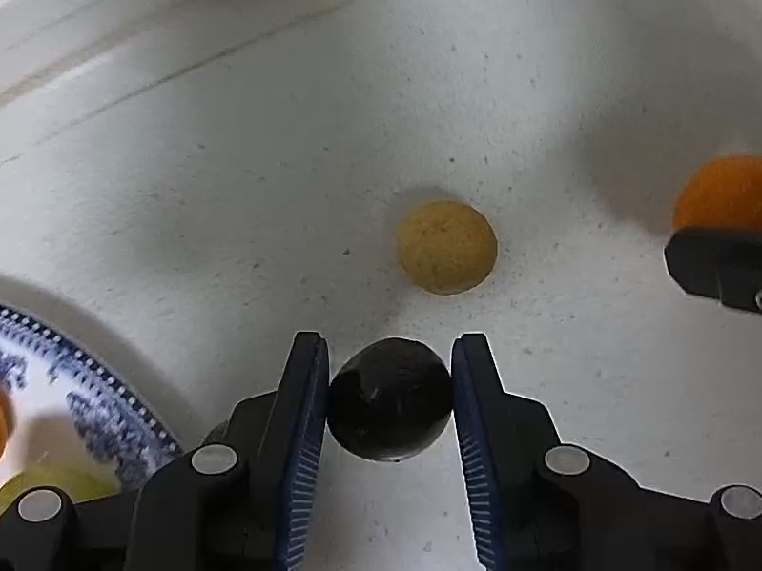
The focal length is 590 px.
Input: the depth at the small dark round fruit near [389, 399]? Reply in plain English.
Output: The photo places the small dark round fruit near [389, 399] at a depth of 4.5 inches.
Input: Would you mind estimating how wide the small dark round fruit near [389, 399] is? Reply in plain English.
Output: The physical width of the small dark round fruit near [389, 399] comes out to 1.1 inches.
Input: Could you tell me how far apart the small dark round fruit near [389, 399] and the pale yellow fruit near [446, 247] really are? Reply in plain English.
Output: distance from the small dark round fruit near [389, 399] to the pale yellow fruit near [446, 247] is roughly 2.2 inches
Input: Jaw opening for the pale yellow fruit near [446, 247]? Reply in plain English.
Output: The pale yellow fruit near [446, 247] is approximately 1.1 inches in width.
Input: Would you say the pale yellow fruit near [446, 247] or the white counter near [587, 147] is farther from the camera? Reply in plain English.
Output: Given the pale yellow fruit near [446, 247] and the white counter, the farther one from the lens is the white counter.
